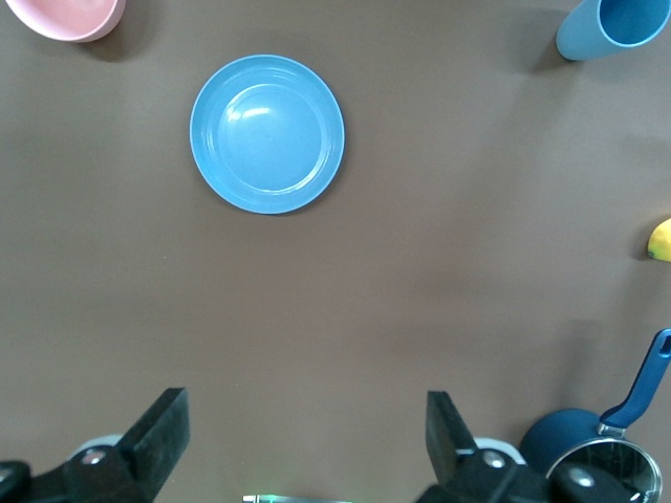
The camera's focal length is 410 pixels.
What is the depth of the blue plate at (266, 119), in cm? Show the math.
True size ≈ 20.0 cm
Edges: (210, 78), (322, 190)
Apparent size = sqrt((322 - 210)^2 + (190 - 78)^2) = 158 px
Distance from the camera = focal length * true size / apparent size = 410 * 20.0 / 158 = 51.9 cm
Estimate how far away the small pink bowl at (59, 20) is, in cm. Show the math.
True size ≈ 10.6 cm
Edges: (22, 20), (117, 20)
Apparent size = 117 - 22 = 95 px
Distance from the camera = focal length * true size / apparent size = 410 * 10.6 / 95 = 45.7 cm
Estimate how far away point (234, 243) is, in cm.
57.3
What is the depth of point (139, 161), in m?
0.549
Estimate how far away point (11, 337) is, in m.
0.598
